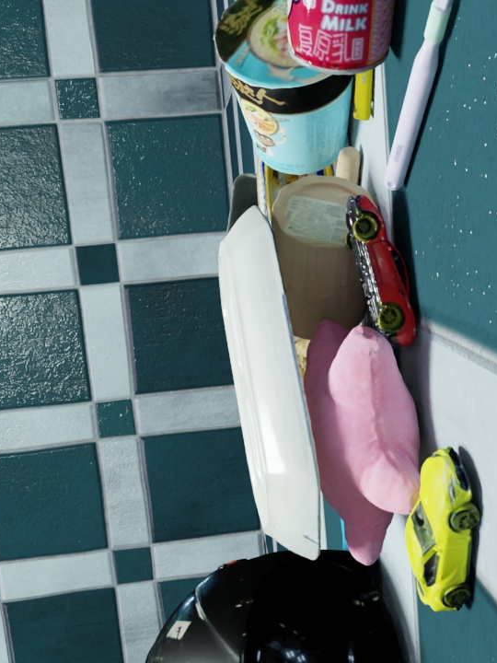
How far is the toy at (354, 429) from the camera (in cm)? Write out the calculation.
Opposite edges: (329, 321), (371, 565)
Physical span parallel to the image plane ≈ 17.4 cm
Span in pixels = √((371 − 329)² + (565 − 321)²) = 248 px
Focal length ≈ 840 px
Distance from the camera = focal length × physical span ÷ span in pixels = 840 × 17.4 ÷ 248 = 58.9 cm
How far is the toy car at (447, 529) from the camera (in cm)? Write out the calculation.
Opposite edges: (450, 447), (433, 611)
Physical span parallel to the image plane ≈ 9.5 cm
Span in pixels = √((450 − 433)² + (611 − 447)²) = 165 px
Distance from the camera = focal length × physical span ÷ span in pixels = 840 × 9.5 ÷ 165 = 48.4 cm
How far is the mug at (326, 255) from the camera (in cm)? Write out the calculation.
Opposite edges: (316, 175), (347, 329)
Physical span parallel to the image plane ≈ 12.5 cm
Span in pixels = √((347 − 316)² + (329 − 175)²) = 157 px
Distance from the camera = focal length × physical span ÷ span in pixels = 840 × 12.5 ÷ 157 = 66.9 cm
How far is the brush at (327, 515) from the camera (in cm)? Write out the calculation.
Opposite edges: (304, 337), (333, 549)
Physical span parallel to the image plane ≈ 19.9 cm
Span in pixels = √((333 − 304)² + (549 − 337)²) = 214 px
Distance from the camera = focal length × physical span ÷ span in pixels = 840 × 19.9 ÷ 214 = 78.1 cm
